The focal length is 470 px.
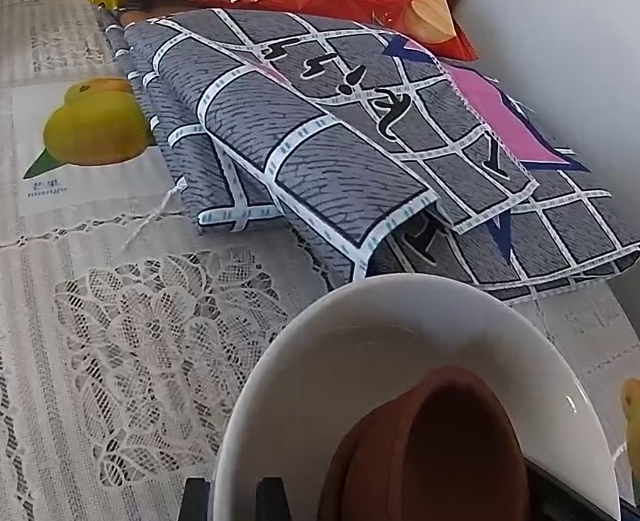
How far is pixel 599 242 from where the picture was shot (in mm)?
236

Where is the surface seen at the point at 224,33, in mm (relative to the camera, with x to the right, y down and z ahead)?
(-41, -117, 216)

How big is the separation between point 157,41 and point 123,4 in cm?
13.9

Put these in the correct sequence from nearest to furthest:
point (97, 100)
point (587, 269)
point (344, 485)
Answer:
point (344, 485) < point (97, 100) < point (587, 269)

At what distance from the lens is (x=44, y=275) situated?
0.149 meters

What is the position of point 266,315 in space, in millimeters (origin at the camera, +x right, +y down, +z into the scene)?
(-19, 20, 169)

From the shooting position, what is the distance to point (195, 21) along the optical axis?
20.9 centimetres

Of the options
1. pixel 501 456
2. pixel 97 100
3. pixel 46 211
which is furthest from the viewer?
pixel 97 100

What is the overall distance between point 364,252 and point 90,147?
142 mm

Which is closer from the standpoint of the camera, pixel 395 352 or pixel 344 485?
pixel 344 485

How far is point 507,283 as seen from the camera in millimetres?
213

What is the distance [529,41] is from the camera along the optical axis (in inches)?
16.95

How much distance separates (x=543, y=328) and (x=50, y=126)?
0.265m

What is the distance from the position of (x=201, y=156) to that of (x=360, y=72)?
108 mm

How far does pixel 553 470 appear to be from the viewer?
0.417 feet

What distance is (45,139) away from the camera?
0.190 meters

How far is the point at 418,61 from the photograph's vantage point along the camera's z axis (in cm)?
25.9

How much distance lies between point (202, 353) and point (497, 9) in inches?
19.68

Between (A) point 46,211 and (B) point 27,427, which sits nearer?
(B) point 27,427

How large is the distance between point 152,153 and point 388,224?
0.128m

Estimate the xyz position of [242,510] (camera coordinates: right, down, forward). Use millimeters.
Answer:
(-14, 48, 81)

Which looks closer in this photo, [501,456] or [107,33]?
[501,456]

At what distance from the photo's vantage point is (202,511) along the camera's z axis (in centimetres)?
8.3
